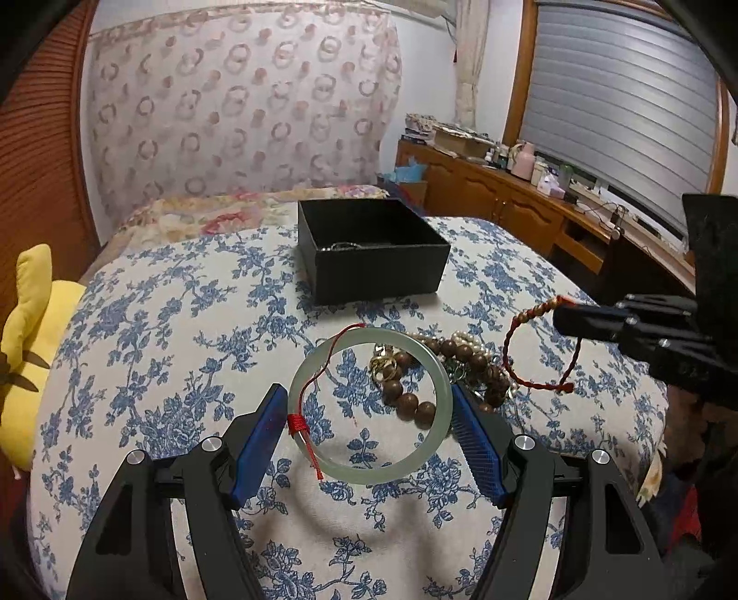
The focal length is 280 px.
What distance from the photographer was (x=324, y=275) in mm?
232

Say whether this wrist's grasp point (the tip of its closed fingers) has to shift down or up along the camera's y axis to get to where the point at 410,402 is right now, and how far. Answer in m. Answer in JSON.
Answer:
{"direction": "down", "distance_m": 0.022}

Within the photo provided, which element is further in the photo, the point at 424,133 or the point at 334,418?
the point at 424,133

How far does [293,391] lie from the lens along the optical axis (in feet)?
0.394

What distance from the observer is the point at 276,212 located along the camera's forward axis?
110.3cm

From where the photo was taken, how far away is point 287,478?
0.137 metres

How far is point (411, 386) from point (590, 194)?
1765mm

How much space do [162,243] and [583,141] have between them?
2.236 meters

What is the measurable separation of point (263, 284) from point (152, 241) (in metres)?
0.903

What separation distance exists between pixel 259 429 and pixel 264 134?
2.095 metres

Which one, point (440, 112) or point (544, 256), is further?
point (440, 112)

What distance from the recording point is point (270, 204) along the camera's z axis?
45.05 inches

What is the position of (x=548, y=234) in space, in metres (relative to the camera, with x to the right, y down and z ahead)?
(0.884, -0.393, 1.159)

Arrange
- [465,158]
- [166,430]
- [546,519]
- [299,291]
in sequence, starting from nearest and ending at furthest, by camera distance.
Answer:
[546,519]
[166,430]
[299,291]
[465,158]

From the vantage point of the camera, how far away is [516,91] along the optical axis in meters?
1.312

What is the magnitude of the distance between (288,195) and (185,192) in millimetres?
1018

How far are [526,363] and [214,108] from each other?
210.6 centimetres

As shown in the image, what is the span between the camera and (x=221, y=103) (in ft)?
4.230

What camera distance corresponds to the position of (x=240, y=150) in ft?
5.192

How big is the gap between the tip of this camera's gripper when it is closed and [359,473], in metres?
0.041

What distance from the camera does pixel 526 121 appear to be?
1.422 meters

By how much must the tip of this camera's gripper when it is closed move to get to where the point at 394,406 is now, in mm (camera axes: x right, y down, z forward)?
(18, 28, 54)

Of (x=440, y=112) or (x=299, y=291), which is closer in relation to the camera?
(x=299, y=291)

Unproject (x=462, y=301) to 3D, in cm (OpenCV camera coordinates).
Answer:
(9.9, -1.4, 28.8)

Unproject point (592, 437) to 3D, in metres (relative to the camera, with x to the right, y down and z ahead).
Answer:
(0.191, 0.105, 0.168)

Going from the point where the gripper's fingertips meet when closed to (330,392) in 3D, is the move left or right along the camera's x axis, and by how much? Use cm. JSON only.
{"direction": "left", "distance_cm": 2.6}

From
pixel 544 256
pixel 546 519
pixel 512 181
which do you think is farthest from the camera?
pixel 512 181
